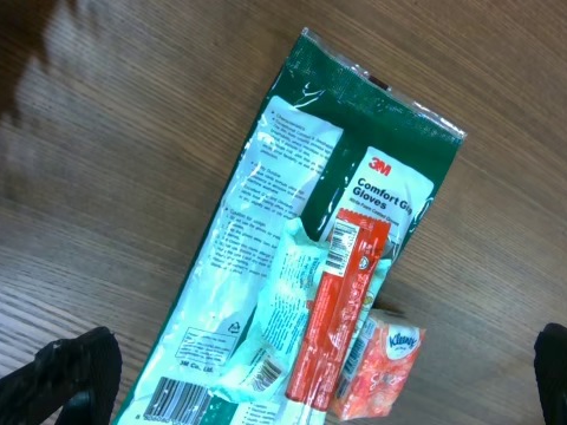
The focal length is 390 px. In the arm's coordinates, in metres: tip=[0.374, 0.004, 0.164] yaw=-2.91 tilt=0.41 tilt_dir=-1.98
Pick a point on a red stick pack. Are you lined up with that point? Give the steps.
Red stick pack: at (360, 231)
Where the gripper would land: (272, 235)
Error right in the picture ≈ 0.049 m
Error up in the picture ≈ 0.006 m
Picture right, in the arm's axes = (cos(yaw), sin(yaw)) = (cos(-2.91), sin(-2.91)) = (-0.973, -0.230)
Picture up, in the arm's axes = (-sin(yaw), cos(yaw)) = (0.230, -0.973)
Move = error right * picture right + error up * picture up = 0.049 * (-0.973, -0.230) + 0.006 * (0.230, -0.973) = (-0.046, -0.017) m
Goal = tip + move = (0.374, 0.004) + (-0.046, -0.017) = (0.328, -0.013) m
Length of the move = sqrt((-0.046)^2 + (-0.017)^2) = 0.049 m
Lined up (within 0.02 m)? 0.049 >= 0.02, so no
